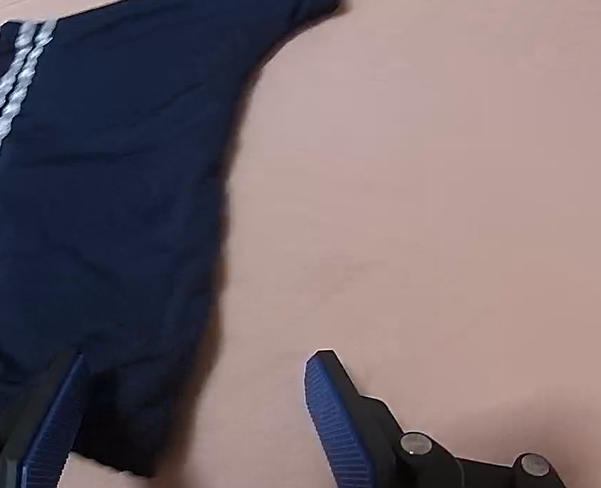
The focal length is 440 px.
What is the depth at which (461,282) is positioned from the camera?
0.15 meters

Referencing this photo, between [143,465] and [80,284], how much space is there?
6.9cm

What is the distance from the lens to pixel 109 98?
7.88 inches

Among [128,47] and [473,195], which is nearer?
[473,195]

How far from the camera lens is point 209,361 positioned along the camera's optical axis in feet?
0.47

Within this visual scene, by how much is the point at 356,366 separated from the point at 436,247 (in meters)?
0.05

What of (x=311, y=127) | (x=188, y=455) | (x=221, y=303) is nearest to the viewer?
(x=188, y=455)

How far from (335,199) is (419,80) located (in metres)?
0.08

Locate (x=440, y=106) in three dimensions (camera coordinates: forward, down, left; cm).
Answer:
(18.6, -6.1, -6.6)

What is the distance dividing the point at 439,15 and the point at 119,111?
0.18 metres

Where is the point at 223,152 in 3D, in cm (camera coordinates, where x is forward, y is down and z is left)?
(18.1, -3.9, 3.2)

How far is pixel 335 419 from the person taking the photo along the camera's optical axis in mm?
89

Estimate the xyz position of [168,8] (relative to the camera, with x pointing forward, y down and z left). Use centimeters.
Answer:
(23.3, -14.7, 7.3)

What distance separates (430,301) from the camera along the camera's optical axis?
0.15m

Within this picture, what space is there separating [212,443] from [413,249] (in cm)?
9.6

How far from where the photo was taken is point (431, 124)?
181mm

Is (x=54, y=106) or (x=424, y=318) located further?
(x=54, y=106)

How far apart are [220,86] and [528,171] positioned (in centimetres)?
14.4

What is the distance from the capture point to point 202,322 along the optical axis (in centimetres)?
14.3

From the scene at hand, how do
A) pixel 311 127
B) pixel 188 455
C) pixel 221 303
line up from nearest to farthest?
pixel 188 455 → pixel 221 303 → pixel 311 127

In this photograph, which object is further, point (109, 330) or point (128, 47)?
point (128, 47)

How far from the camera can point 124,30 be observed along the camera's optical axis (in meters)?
0.23

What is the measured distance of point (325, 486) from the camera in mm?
122
